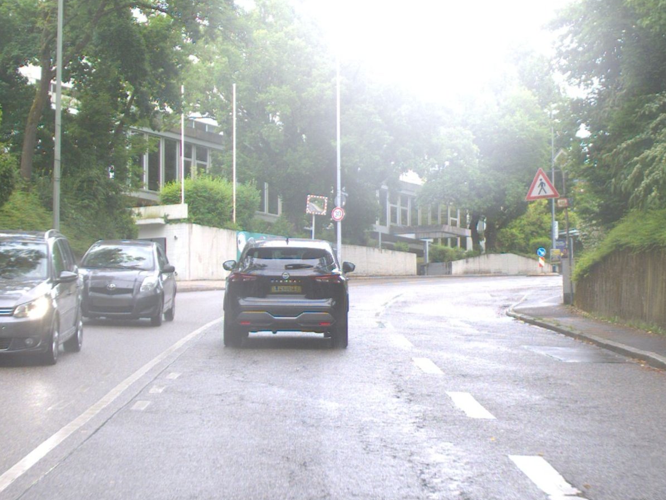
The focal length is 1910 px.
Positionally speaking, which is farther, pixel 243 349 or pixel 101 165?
pixel 101 165

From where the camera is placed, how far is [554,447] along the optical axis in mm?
14291

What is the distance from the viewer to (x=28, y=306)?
23.2 m

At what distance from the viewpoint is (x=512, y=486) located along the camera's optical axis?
1193 centimetres

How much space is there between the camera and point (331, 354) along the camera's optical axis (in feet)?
81.6

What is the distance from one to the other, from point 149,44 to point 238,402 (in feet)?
137

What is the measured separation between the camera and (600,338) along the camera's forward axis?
100.0 ft

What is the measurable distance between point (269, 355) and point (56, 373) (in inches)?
184

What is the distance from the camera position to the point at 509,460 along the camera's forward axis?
43.8 feet

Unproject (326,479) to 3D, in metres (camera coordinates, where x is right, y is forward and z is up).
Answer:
(-0.04, 12.20, -1.45)

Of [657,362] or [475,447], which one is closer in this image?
[475,447]

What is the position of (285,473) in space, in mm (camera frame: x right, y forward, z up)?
(-306, 12368, -1433)

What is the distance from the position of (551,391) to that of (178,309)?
50.1 feet

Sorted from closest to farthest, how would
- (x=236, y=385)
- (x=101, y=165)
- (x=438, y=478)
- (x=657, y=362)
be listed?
(x=438, y=478), (x=236, y=385), (x=657, y=362), (x=101, y=165)

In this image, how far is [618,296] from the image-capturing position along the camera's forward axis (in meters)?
39.3

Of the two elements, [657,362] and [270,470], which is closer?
[270,470]

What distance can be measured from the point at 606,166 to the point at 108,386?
2170 centimetres

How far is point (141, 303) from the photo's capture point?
1341 inches

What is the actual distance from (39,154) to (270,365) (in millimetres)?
33052

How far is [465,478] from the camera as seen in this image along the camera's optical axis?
1252cm

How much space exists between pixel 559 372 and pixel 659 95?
39.8ft

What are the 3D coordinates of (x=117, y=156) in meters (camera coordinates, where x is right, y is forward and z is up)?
(-7.37, 65.28, 3.17)

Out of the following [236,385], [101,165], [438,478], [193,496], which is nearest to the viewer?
[193,496]
